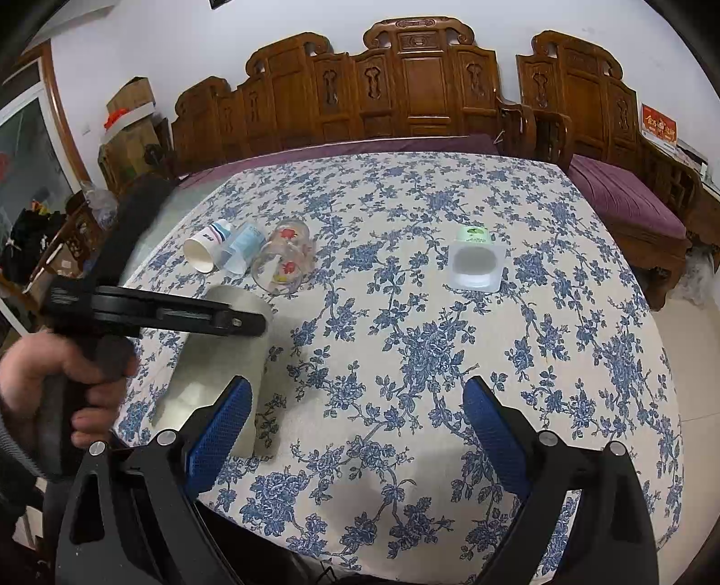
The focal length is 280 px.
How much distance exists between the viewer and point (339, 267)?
369 mm

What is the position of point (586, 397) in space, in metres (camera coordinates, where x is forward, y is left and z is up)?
(0.187, -0.217, -0.097)

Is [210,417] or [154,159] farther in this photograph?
[154,159]

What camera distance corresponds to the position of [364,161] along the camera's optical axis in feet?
2.17

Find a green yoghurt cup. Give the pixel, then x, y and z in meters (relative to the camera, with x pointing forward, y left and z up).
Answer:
[474, 266], at (0.290, -0.126, 0.030)

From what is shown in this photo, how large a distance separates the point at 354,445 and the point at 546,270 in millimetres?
312

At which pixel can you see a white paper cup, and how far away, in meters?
[207, 251], 0.406 meters

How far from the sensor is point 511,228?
1.246 ft

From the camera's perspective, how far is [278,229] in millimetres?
362

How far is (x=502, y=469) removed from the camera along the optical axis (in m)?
0.07

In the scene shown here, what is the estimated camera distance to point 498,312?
0.28 m

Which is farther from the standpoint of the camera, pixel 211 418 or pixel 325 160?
pixel 325 160

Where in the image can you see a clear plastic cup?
(241, 253)

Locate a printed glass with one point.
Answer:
(284,261)

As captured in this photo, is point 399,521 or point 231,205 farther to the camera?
point 231,205

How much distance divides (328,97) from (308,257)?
1.25 metres

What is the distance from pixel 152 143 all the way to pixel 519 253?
7.603 feet

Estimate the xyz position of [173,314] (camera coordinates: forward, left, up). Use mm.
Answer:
(131, 104, -11)

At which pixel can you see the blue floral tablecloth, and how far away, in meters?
[404,343], 0.273 meters

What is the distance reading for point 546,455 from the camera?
2.34 inches

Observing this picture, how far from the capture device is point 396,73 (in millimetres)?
1019

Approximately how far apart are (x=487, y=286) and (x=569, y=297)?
11.3cm
